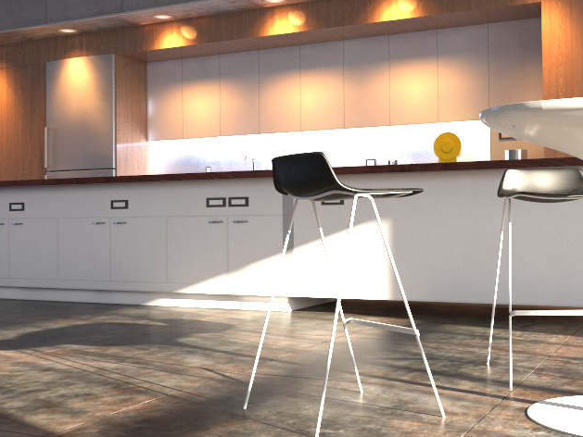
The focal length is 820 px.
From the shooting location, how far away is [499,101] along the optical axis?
7.55 metres

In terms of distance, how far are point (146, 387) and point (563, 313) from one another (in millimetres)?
1582

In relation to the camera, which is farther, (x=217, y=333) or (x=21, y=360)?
(x=217, y=333)

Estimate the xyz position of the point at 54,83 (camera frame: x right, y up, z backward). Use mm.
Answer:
(-2656, 1510, -9151)

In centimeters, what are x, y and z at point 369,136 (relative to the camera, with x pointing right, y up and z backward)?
(79, 84, -837)

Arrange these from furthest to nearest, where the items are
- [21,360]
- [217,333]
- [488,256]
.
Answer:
[488,256], [217,333], [21,360]

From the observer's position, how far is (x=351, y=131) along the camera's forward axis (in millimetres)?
8453

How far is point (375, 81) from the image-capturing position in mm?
8080

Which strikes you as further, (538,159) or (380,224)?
(538,159)

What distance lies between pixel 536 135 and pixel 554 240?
2.49 m

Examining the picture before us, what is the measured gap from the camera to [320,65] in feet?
27.4

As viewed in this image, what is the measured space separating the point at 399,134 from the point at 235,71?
1931 millimetres

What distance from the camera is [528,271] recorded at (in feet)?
15.9

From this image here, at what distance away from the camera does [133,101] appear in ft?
29.9

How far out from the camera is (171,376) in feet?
10.8

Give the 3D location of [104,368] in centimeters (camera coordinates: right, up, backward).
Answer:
(-79, -64, -349)

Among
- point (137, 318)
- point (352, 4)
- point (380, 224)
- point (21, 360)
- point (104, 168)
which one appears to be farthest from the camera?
point (104, 168)

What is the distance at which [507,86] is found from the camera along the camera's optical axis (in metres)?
7.51

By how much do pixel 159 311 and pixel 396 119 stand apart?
3406mm

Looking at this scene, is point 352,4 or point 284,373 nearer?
point 284,373

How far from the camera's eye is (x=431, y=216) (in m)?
5.10

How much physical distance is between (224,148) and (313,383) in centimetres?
622

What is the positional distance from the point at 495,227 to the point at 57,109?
19.1 feet
